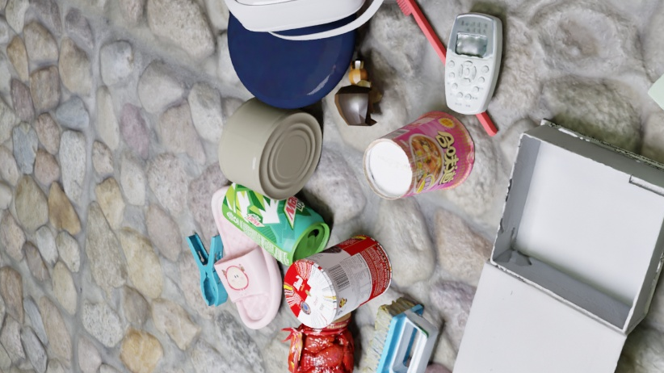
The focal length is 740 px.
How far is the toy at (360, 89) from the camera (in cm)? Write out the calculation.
Edges: (358, 60), (358, 126)
Actual size ≈ 8.4 cm
Size in pixels = 126 − 60 = 66 px
Depth = focal length × actual size / size in pixels = 740 × 8.4 / 66 = 94.2 cm
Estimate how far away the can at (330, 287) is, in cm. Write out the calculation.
Edges: (289, 306), (384, 250)
Actual size ≈ 14.3 cm
Size in pixels = √((384 − 289)² + (306 − 250)²) = 110 px
Depth = focal length × actual size / size in pixels = 740 × 14.3 / 110 = 96.2 cm
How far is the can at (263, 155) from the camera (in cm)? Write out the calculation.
Edges: (221, 134), (318, 162)
Actual size ≈ 13.7 cm
Size in pixels = √((318 − 221)² + (162 − 134)²) = 101 px
Depth = focal length × actual size / size in pixels = 740 × 13.7 / 101 = 100.4 cm
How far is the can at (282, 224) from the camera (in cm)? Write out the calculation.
Edges: (230, 184), (317, 253)
Actual size ≈ 15.6 cm
Size in pixels = √((317 − 230)² + (253 − 184)²) = 111 px
Depth = focal length × actual size / size in pixels = 740 × 15.6 / 111 = 104.0 cm
